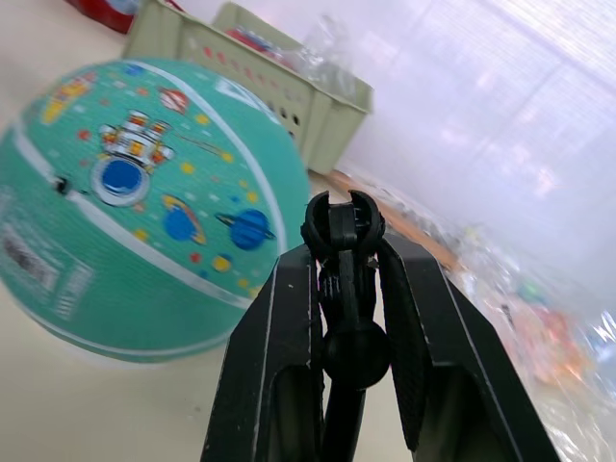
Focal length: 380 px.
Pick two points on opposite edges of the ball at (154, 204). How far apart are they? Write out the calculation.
Actual span ~ 14.5 cm
Edge pixels: (154, 60), (154, 361)
Span in the image = 361 - 60 = 301 px
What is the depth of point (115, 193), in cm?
14.7
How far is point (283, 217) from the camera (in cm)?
19.1
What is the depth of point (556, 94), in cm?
61.7
